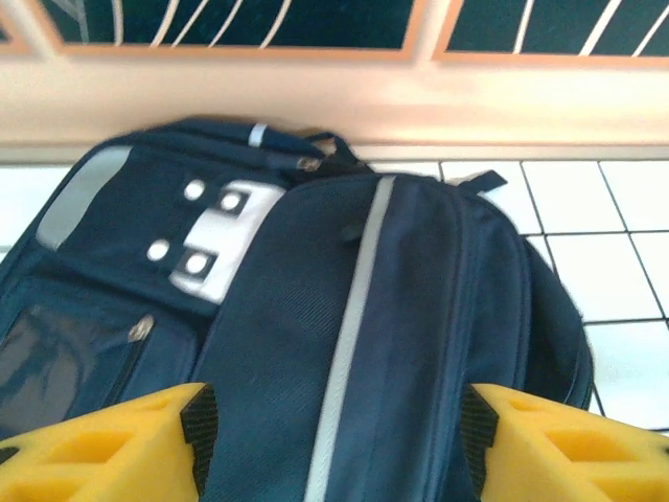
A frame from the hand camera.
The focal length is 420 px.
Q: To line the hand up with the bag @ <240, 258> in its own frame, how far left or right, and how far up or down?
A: Go 7 cm to the left and 7 cm down.
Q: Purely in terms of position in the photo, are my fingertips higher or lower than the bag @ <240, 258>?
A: In the photo, the fingertips appear lower than the bag @ <240, 258>.
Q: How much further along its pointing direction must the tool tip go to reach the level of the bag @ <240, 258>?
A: Roughly 21 cm.
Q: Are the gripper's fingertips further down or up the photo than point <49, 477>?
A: In the photo, the gripper's fingertips appear further up.
